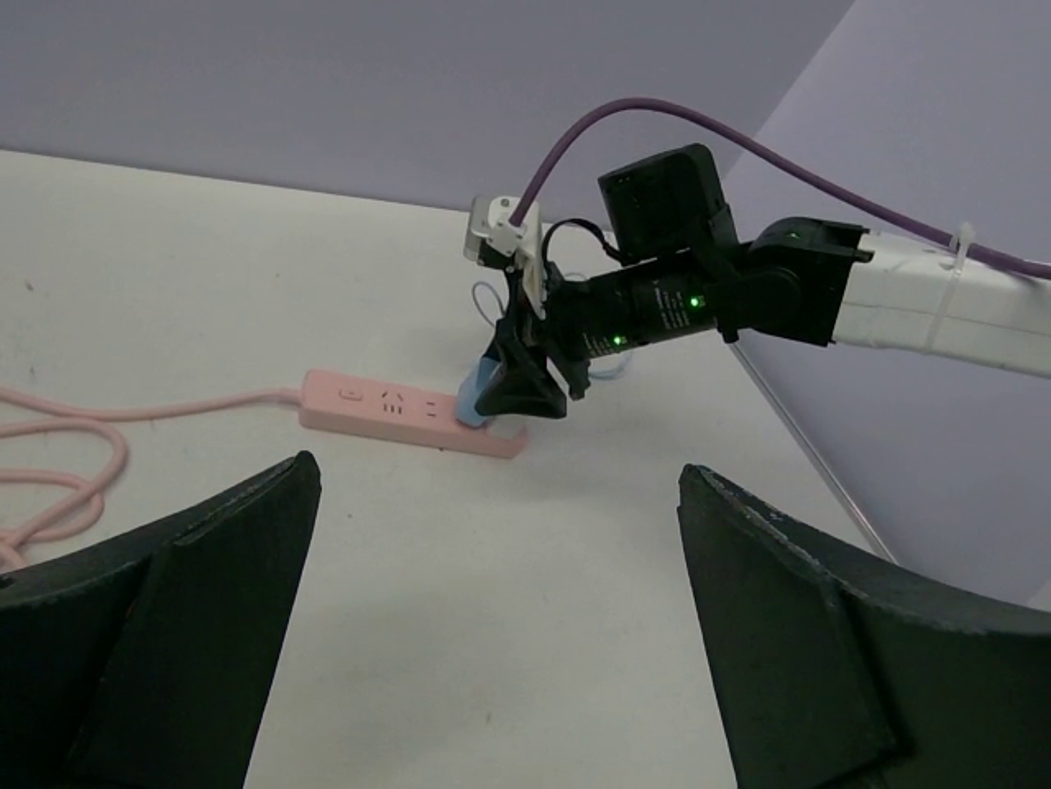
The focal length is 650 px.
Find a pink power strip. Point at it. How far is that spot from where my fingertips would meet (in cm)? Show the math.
Where the fingertips would meet: at (497, 475), depth ≈ 14.9 cm
Pink power strip: at (340, 403), depth ≈ 53.1 cm
Forward = object depth - fingertip depth = 53.1 - 14.9 = 38.2 cm
Right of the fingertips ≈ -14.5 cm
Down from the fingertips ≈ -1.4 cm
Straight-line distance = sqrt(forward^2 + right^2 + down^2) = sqrt(38.2^2 + (-14.5)^2 + (-1.4)^2) = 40.9 cm
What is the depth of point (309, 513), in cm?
14.4
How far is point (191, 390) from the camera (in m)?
0.51
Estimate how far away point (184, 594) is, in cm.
9.1
